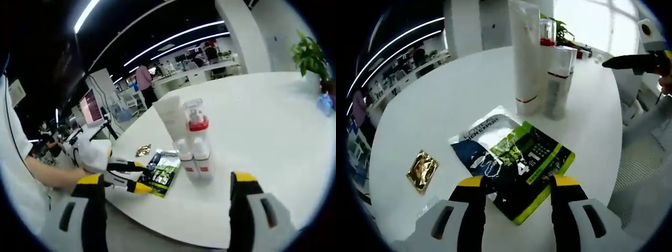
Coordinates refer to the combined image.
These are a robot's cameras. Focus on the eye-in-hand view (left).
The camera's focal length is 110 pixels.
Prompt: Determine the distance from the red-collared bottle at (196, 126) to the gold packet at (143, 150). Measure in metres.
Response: They're about 0.297 metres apart.

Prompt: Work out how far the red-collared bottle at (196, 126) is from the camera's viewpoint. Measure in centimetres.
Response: It's 19.7 centimetres away.

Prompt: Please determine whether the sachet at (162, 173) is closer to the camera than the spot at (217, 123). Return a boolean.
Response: true

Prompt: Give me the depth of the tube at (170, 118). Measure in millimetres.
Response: The tube at (170, 118) sits about 213 millimetres away.

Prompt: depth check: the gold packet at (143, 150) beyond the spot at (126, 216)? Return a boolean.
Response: true

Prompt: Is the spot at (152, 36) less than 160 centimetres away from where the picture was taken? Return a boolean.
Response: false

